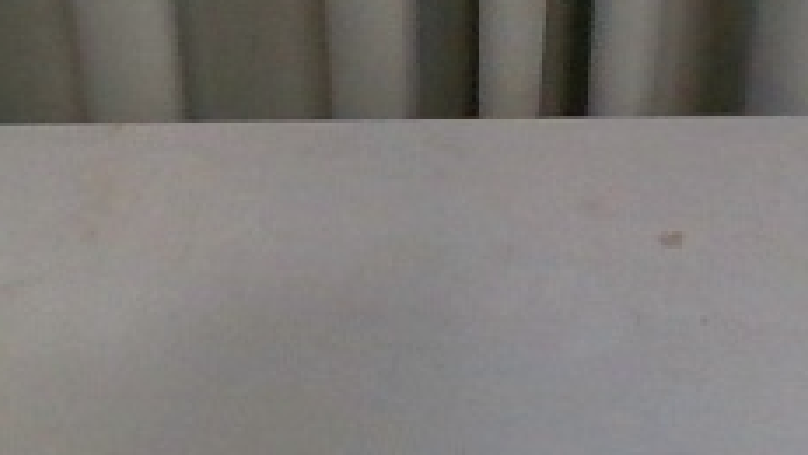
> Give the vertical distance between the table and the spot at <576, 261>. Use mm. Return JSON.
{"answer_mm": 0}
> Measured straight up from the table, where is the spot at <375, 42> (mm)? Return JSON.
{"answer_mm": 15}
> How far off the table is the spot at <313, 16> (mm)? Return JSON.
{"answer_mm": 20}
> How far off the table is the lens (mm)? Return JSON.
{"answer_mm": 241}
